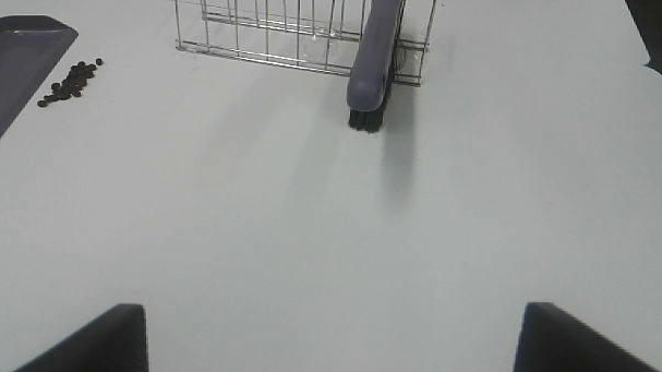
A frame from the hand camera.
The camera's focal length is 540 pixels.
**Question:** Left of the end effector or right of it, where's the brush? Answer in JSON.
**Answer:** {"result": "right"}

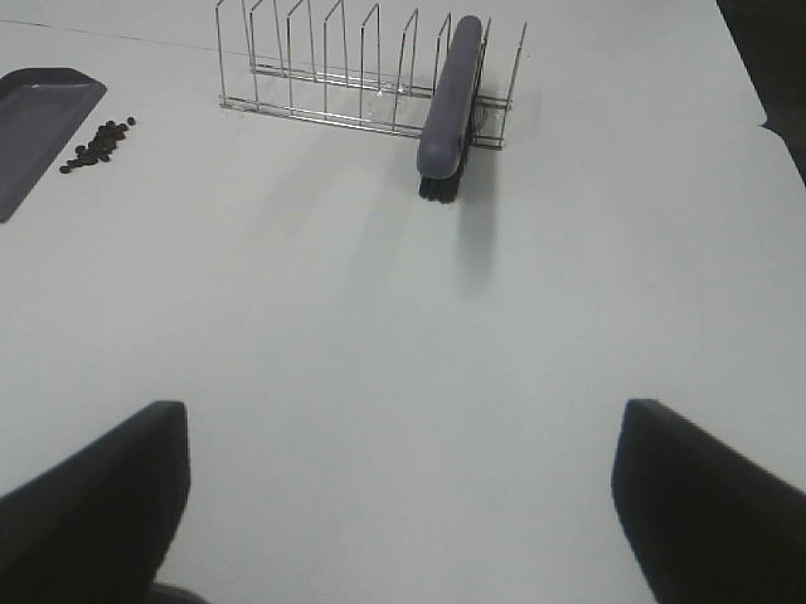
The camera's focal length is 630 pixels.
**Question:** Left of the end effector or right of it, where's the brush located at (451, 100)? Answer in JSON.
**Answer:** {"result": "right"}

